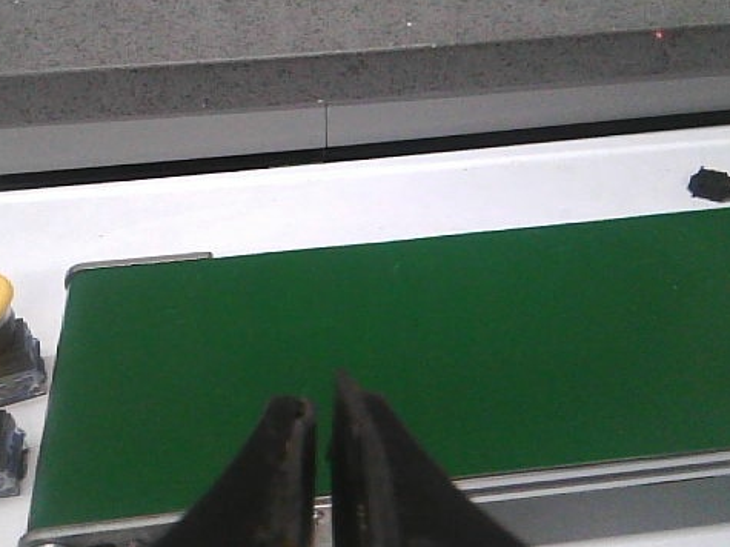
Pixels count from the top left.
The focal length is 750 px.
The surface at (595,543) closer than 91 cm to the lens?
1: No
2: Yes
2: Yes
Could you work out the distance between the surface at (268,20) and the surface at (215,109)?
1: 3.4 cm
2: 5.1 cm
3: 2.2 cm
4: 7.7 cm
4: 7.7 cm
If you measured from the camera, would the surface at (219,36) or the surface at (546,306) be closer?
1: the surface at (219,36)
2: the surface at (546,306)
2: the surface at (546,306)
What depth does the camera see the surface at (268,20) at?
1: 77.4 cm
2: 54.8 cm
2: 54.8 cm
